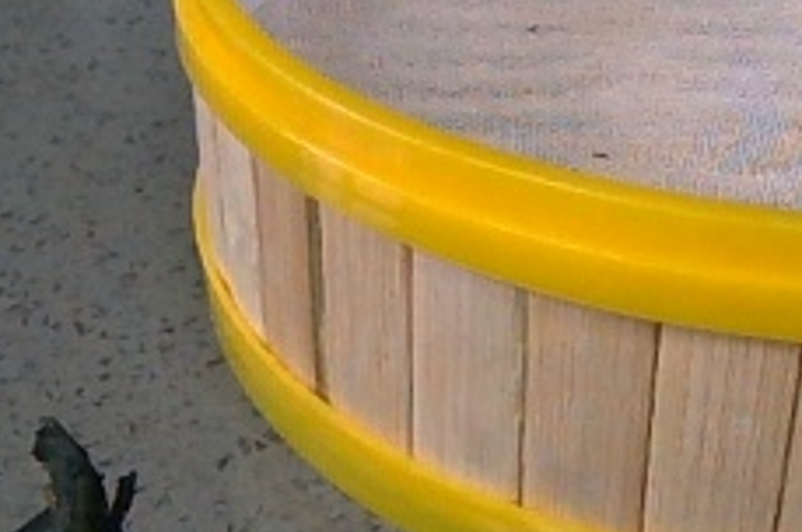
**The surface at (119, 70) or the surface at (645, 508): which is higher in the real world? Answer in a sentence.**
It's the surface at (645, 508).

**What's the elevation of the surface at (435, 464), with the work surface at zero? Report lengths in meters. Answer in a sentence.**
Its height is 0.017 m.

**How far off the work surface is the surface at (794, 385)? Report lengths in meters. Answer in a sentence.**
Its height is 0.046 m.

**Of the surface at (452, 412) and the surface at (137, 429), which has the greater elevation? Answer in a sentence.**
It's the surface at (452, 412).

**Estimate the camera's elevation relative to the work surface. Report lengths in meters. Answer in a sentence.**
It's 0.149 m up.

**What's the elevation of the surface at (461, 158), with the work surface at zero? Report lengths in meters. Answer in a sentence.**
It's 0.065 m up.

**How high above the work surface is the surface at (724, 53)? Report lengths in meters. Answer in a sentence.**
It's 0.028 m up.

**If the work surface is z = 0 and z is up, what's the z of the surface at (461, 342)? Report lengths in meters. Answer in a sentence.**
It's 0.040 m up.

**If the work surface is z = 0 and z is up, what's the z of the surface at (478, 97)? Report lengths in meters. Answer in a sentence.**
Its height is 0.029 m.

